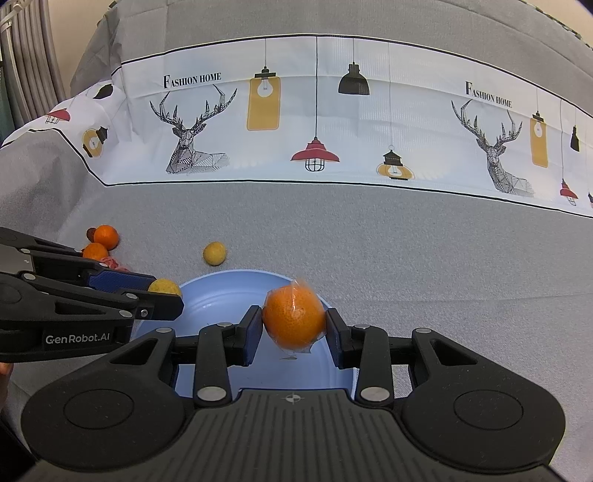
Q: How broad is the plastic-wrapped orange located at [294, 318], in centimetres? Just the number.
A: 3.2
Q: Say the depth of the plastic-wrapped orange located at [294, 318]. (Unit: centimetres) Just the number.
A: 13.3
